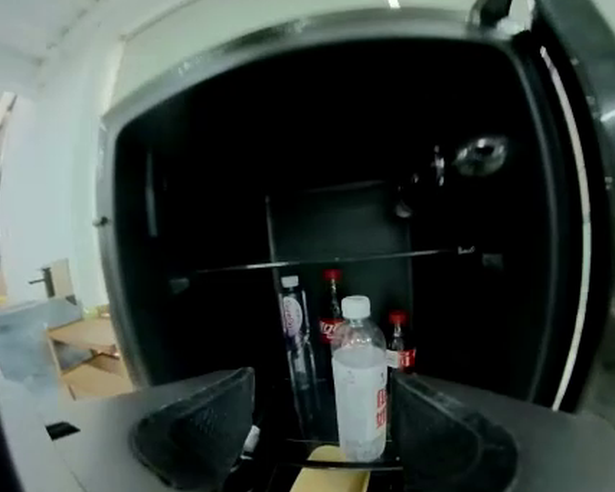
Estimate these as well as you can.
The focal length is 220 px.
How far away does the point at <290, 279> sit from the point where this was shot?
Around 40.7 centimeters
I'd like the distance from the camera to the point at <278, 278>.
Around 42.5 centimeters
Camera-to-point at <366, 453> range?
Around 20.5 centimeters
